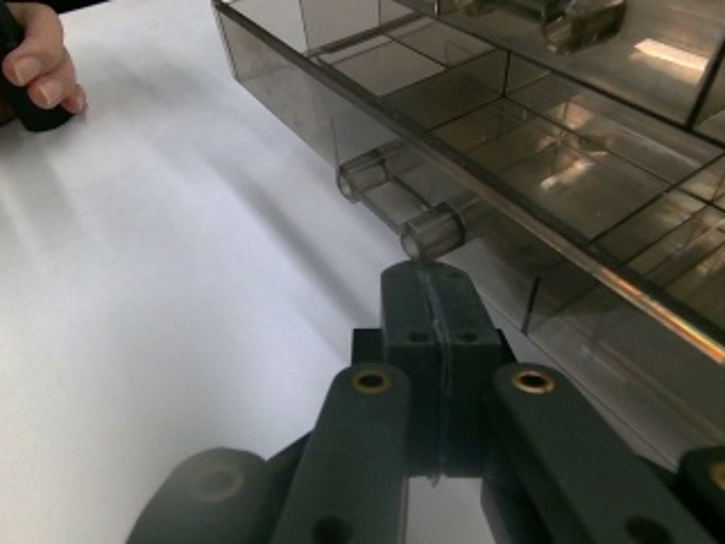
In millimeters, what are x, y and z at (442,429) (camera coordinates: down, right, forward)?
(25, 13, 78)

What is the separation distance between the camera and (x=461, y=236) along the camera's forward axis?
0.323ft

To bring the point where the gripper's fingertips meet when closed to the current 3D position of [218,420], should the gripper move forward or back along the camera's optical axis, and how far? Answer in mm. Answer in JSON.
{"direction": "forward", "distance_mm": 27}

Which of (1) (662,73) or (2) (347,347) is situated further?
(2) (347,347)

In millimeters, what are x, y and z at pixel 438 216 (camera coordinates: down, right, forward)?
(-11, 15, 98)

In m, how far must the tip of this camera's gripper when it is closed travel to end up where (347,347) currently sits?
0.044

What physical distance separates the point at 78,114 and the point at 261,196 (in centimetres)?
14.0

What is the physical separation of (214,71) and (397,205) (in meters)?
0.205

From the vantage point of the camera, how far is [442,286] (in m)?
0.093

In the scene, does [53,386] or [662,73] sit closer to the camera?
[662,73]

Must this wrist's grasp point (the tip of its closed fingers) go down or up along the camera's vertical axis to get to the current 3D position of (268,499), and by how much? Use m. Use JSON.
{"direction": "down", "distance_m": 0.019}

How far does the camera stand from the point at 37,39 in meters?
0.230

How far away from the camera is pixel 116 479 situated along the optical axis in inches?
5.17

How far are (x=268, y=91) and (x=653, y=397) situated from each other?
16.3 centimetres

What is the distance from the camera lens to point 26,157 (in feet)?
0.803

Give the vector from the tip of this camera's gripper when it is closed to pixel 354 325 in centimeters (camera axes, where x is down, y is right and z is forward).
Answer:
(1.0, -1.5, 4.3)

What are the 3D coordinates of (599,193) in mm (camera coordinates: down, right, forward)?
(-30, 91, 186)

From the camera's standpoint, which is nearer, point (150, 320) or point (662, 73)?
point (662, 73)

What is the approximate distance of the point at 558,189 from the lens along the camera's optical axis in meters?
0.192

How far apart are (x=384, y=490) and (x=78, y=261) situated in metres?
0.179

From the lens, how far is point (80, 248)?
0.639 feet

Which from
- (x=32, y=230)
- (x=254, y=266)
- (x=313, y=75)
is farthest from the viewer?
(x=32, y=230)

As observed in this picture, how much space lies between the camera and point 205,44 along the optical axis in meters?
0.310

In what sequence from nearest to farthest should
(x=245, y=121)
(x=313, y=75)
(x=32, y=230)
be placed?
(x=313, y=75)
(x=32, y=230)
(x=245, y=121)

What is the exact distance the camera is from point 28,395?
6.00 inches

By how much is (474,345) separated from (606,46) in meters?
0.062

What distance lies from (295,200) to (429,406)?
13.6 cm
